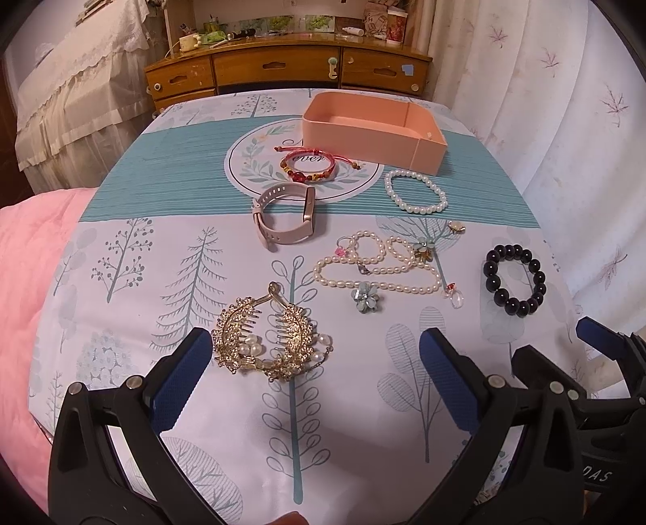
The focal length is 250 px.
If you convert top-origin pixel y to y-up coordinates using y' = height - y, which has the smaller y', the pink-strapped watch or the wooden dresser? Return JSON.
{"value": "the pink-strapped watch"}
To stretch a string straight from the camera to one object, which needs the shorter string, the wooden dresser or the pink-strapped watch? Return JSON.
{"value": "the pink-strapped watch"}
